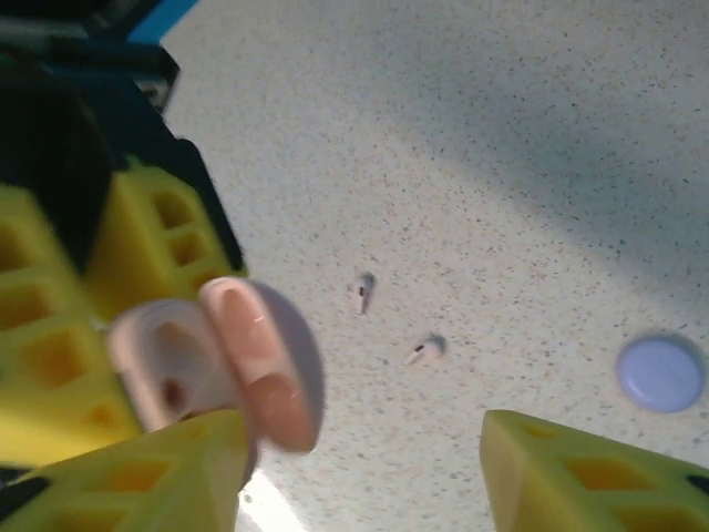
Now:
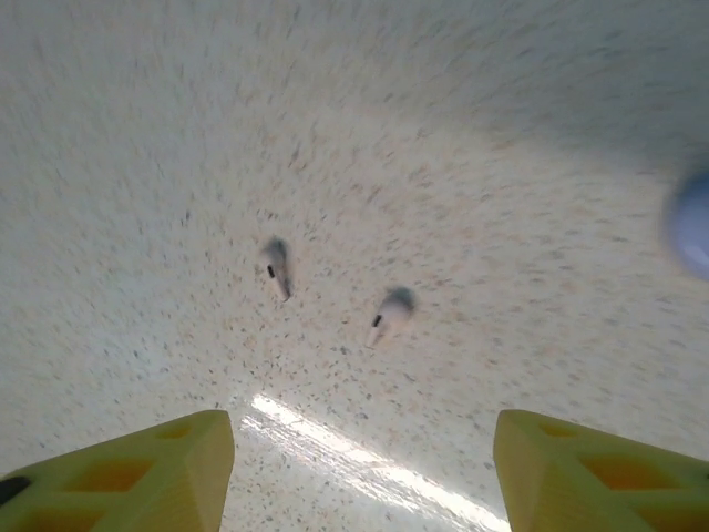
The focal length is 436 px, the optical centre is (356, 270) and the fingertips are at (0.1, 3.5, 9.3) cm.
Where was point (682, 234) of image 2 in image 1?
[627, 370]
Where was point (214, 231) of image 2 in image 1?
[329, 252]
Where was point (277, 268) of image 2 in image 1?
[366, 291]
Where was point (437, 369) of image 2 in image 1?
[443, 397]
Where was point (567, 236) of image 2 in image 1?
[559, 345]
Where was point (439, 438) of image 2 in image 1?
[427, 445]
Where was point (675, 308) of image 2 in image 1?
[609, 414]
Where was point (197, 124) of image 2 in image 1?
[349, 185]
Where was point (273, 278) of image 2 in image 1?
[360, 296]
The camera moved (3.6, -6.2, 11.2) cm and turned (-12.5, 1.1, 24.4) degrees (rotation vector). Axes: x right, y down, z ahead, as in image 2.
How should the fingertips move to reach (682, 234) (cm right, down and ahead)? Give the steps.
Same point in image 1: (627, 370)
Lens distortion: small
Corrected for the turn = (627, 370) rotated by (12.5, -1.1, -24.4) degrees = (613, 158)
Disparity in y = 158 − 234 = -76 px
Pixels from centre = 158 − 270 = -112 px
Depth = (focal length × move down − pixels from centre × move ahead) ÷ disparity = (436 × (-6.2) − (-112) × 11.2) ÷ (-76) = (-2703.2 − (-1254.4)) ÷ (-76) = -1448.8 ÷ (-76) = 19.1 cm
Right of the camera ≈ 14.6 cm
Down from the camera ≈ -1.6 cm
Offset = (right, down, depth) − fingertips = (14.6, -1.6, 19.1) − (0.1, 3.5, 9.3) = (14.5, -5.1, 9.8) cm
Would closing now pinch that exact spot? no
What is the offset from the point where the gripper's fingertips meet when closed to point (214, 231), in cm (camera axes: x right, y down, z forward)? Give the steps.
Same point in image 1: (329, 252)
Lens distortion: small
Corrected for the turn = (329, 252) rotated by (12.5, -1.1, -24.4) degrees = (294, 172)
Disparity in x = 294 − 214 = 80 px
Pixels from centre = 294 − 356 = -62 px
Depth = (focal length × move right − pixels from centre × move ahead) ÷ disparity = (436 × 3.6 − (-62) × 11.2) ÷ 80 = (1569.6 − (-694.4)) ÷ 80 = 2264 ÷ 80 = 28.3 cm
Right of the camera = (x − centre x) × depth ÷ focal length = (214 − 356) × 28.3 ÷ 436 = -9.2 cm
Down from the camera = (y − centre y) × depth ÷ focal length = (231 − 270) × 28.3 ÷ 436 = -2.5 cm
Offset = (right, down, depth) − fingertips = (-9.2, -2.5, 28.3) − (0.1, 3.5, 9.3) = (-9.3, -6.0, 19.0) cm
Would closing now pinch that exact spot? no
